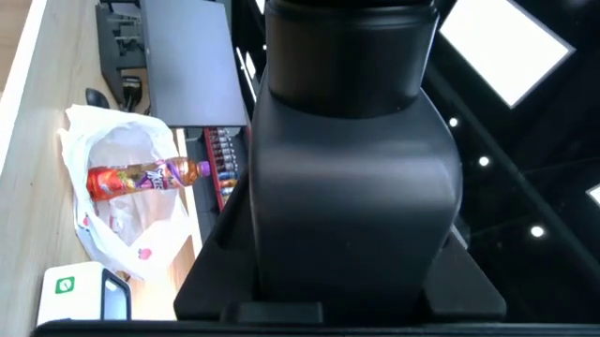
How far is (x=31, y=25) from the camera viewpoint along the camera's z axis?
1.439ft

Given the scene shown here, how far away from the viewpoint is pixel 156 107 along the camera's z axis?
896 mm

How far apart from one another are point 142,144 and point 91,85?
0.187 metres

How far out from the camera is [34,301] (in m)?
0.314

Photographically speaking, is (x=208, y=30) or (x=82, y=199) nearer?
(x=82, y=199)

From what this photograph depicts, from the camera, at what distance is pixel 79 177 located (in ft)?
1.458

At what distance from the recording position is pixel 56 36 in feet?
1.731

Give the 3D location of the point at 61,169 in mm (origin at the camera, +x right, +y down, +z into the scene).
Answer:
(-338, 3, 434)

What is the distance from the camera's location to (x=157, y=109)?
0.893 meters

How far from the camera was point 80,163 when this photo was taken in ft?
1.478

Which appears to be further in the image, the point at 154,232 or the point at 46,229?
the point at 154,232

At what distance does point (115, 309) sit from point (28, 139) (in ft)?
0.746

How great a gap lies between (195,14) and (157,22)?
157 millimetres

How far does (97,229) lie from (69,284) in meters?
0.176

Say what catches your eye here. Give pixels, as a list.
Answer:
- black carton [347,187]

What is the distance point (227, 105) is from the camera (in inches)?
39.89

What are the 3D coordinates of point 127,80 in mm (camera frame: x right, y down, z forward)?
(-605, -306, 1072)

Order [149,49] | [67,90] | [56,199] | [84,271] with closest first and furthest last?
[84,271]
[56,199]
[67,90]
[149,49]
